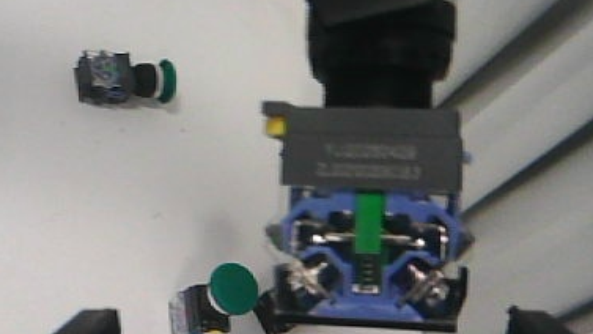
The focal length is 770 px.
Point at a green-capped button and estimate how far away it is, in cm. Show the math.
Position in the image: (232, 282)
Opposite edges: (221, 264), (245, 312)
Span in pixels = sqrt((245 - 221)^2 + (312 - 264)^2) = 54 px
True span: about 3.8 cm
Distance = focal length * true span / span in pixels = 770 * 3.8 / 54 = 54.2 cm
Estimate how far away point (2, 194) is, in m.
0.562
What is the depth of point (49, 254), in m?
0.563
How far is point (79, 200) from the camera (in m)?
0.596
